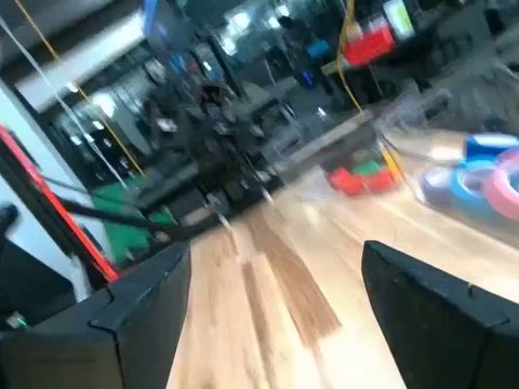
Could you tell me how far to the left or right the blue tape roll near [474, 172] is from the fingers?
Looks like 224 millimeters to the right.
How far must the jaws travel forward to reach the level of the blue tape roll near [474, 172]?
Still 254 millimeters.
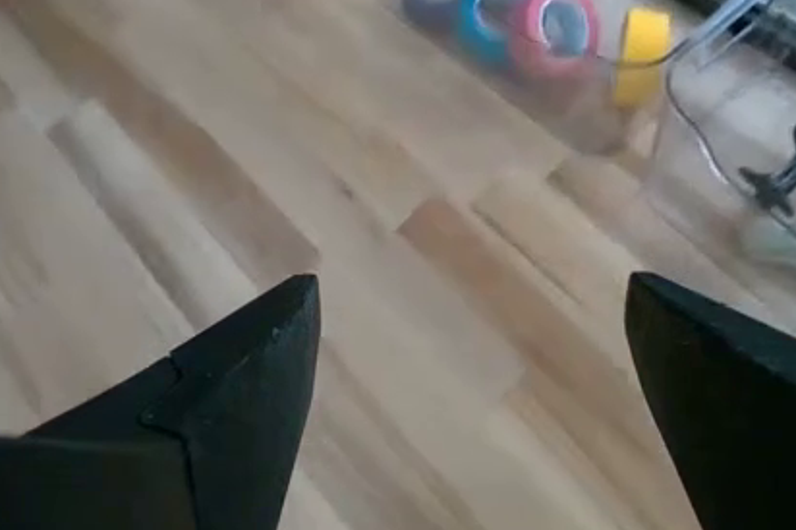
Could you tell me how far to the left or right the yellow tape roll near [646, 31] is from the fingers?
Looks like 126 millimeters to the right.
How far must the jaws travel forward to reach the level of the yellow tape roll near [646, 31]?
Still 296 millimeters.
